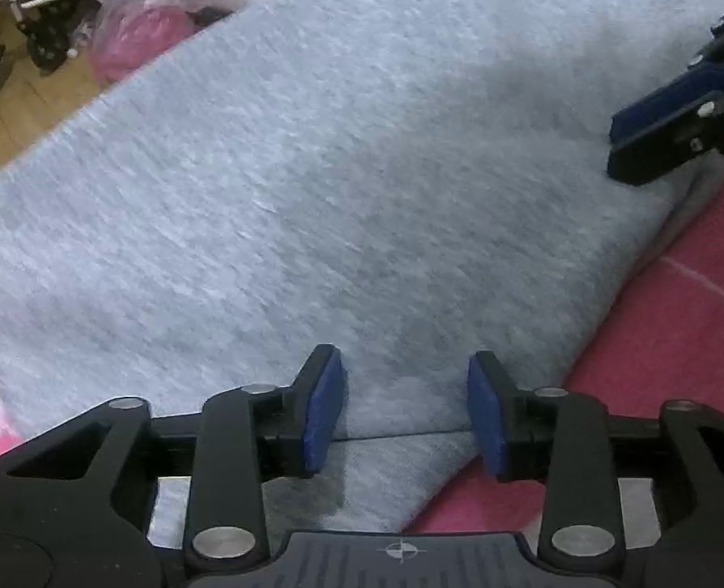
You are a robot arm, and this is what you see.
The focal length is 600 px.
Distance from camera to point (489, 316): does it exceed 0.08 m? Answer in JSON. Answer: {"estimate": true}
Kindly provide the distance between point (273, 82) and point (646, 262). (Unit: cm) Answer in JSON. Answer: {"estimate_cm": 16.6}
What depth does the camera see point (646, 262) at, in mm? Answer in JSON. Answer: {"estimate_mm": 198}
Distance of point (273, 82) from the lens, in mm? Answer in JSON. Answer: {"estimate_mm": 245}
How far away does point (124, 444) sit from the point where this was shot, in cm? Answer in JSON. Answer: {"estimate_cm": 8.9}
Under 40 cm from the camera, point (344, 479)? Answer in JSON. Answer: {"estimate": true}
